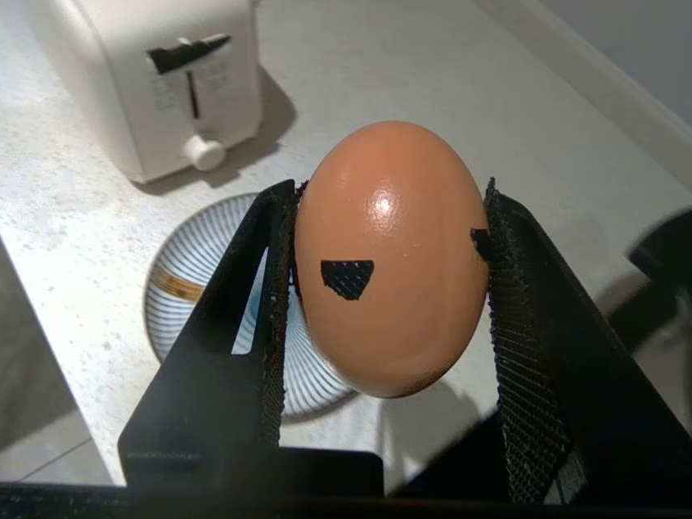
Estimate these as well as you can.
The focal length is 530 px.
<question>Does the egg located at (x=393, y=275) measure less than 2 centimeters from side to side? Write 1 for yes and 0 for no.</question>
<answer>0</answer>
